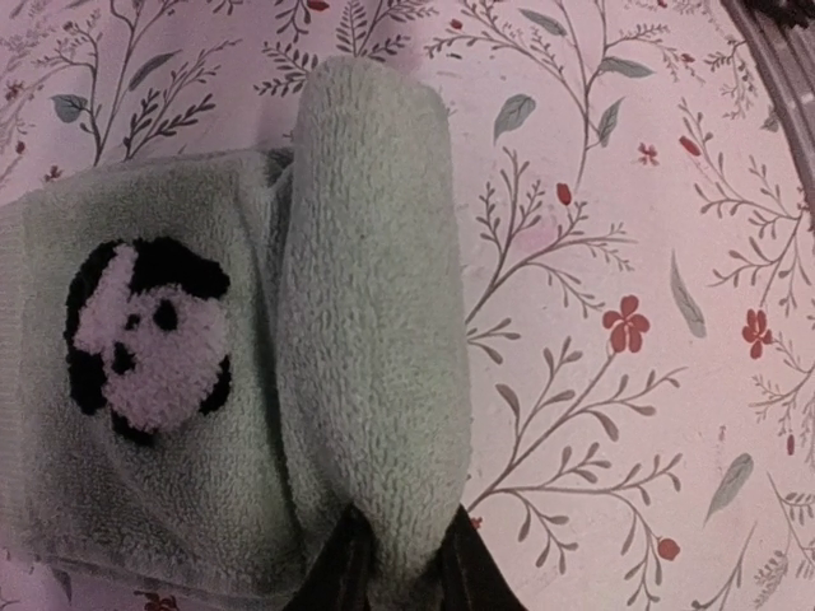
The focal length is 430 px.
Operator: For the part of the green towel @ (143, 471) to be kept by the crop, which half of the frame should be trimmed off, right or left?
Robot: right
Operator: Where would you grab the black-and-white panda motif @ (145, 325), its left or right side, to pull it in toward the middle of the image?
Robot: right
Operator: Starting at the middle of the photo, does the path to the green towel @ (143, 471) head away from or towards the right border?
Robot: away from
